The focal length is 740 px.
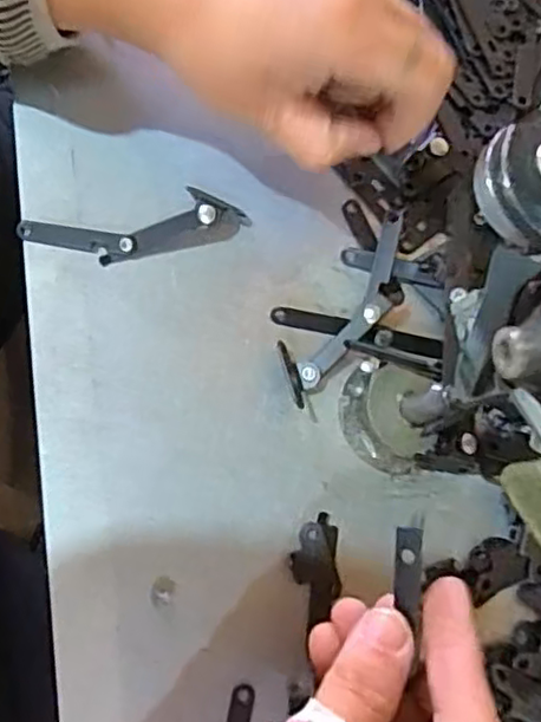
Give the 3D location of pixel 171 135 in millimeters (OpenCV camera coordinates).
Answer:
(-46, -105, 333)

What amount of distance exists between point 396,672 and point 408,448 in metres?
0.097

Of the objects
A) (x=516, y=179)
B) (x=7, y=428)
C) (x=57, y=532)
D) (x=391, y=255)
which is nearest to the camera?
(x=516, y=179)

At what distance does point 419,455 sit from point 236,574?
88 mm

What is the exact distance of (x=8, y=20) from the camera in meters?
0.270

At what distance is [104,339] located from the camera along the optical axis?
12.22 inches

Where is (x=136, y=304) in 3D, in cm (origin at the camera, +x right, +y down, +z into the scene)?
(-5.8, -2.5, 31.5)

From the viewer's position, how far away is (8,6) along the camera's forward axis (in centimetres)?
26.3

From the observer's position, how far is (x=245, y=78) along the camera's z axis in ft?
0.874

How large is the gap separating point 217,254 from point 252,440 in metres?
0.082

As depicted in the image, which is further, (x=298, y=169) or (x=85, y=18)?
(x=298, y=169)

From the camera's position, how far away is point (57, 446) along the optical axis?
300 mm

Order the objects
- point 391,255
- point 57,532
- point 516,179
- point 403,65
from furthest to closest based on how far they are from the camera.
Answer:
point 391,255 → point 57,532 → point 403,65 → point 516,179

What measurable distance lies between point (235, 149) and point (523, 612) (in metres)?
0.230

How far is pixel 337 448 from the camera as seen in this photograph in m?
0.319

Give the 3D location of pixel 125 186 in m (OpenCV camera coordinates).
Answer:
(-0.065, -0.079, 0.325)

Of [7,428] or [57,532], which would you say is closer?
[57,532]

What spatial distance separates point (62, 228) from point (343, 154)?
124 mm

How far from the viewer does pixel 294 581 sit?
304 millimetres

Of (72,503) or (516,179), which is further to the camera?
(72,503)

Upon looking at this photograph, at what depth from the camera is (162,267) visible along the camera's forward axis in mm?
320

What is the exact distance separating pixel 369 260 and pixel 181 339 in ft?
0.297

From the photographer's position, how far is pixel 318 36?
0.826 feet
